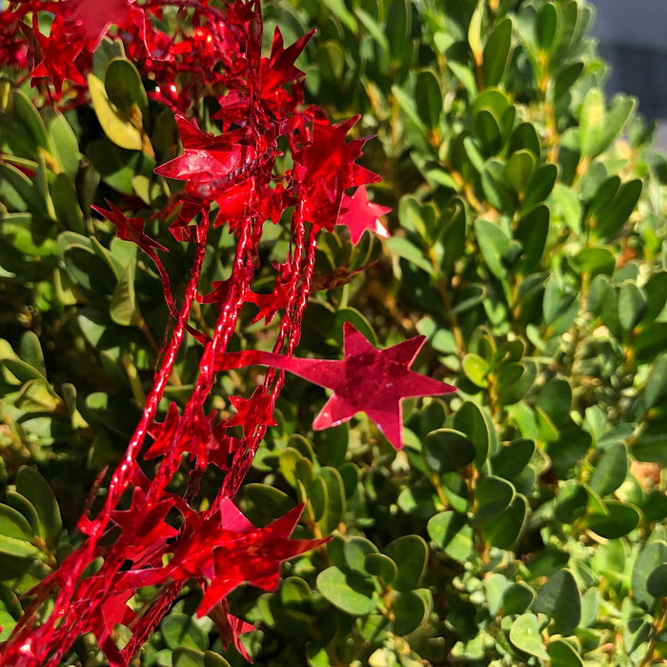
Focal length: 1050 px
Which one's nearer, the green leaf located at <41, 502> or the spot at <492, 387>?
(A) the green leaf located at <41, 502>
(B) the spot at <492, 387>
A

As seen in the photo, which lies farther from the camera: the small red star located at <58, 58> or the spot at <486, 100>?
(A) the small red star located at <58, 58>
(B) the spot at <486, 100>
B

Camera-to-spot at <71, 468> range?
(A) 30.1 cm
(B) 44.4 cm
A

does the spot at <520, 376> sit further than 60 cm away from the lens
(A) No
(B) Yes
A

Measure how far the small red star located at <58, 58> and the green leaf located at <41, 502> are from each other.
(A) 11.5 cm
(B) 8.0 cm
A

